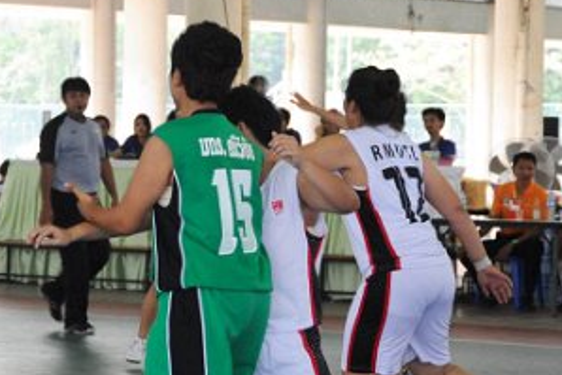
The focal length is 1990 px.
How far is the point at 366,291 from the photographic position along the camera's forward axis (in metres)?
8.32

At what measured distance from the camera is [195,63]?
6.60 meters

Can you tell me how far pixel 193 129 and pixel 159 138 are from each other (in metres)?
0.12

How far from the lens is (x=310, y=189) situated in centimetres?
689

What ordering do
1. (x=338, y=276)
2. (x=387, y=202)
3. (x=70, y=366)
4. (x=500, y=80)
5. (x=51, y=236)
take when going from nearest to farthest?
(x=51, y=236) < (x=387, y=202) < (x=70, y=366) < (x=338, y=276) < (x=500, y=80)

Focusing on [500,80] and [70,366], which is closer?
[70,366]

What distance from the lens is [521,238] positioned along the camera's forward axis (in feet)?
63.2

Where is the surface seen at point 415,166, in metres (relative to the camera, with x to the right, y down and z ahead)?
(0.56, -0.09, 8.34)

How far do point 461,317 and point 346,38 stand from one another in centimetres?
5038

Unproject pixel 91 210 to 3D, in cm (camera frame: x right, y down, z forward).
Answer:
(-61, 7, 643)

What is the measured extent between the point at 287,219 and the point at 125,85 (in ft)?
99.9

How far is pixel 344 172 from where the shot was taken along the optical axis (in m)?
7.88

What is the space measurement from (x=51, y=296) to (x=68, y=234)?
416 inches

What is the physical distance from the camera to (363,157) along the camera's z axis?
320 inches

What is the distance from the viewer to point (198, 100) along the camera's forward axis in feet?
21.8

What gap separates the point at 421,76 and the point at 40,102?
49.7 feet

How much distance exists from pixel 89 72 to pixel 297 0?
4.60 metres

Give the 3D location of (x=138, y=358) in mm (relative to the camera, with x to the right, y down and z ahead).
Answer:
(-988, 1193, 13788)

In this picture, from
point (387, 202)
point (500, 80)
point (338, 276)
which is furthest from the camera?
point (500, 80)

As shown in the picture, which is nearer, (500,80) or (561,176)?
(561,176)

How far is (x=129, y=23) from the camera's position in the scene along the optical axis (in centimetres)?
3737

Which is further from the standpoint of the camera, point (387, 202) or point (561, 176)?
point (561, 176)

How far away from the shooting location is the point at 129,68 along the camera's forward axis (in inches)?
1457
